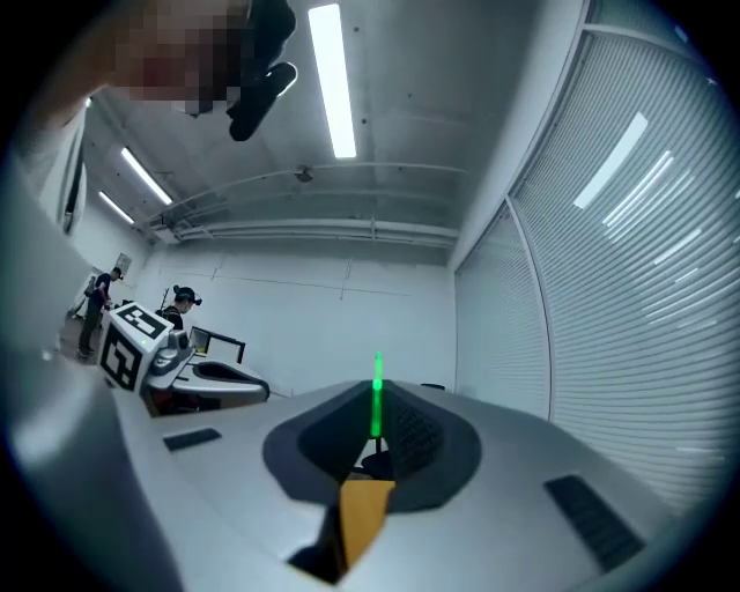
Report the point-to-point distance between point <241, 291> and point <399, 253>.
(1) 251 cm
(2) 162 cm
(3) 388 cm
(1) 251 cm
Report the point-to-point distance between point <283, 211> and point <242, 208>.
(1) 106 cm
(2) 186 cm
(1) 106 cm
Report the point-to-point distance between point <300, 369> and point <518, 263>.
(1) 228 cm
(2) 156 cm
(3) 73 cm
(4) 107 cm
(1) 228 cm
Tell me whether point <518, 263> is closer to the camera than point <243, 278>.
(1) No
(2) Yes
(2) Yes
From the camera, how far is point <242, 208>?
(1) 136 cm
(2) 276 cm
(2) 276 cm
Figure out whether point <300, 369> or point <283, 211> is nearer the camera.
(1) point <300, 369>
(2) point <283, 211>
(1) point <300, 369>
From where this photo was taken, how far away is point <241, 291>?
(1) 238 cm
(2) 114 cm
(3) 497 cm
(1) 238 cm
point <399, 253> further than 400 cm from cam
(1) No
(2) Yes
(1) No
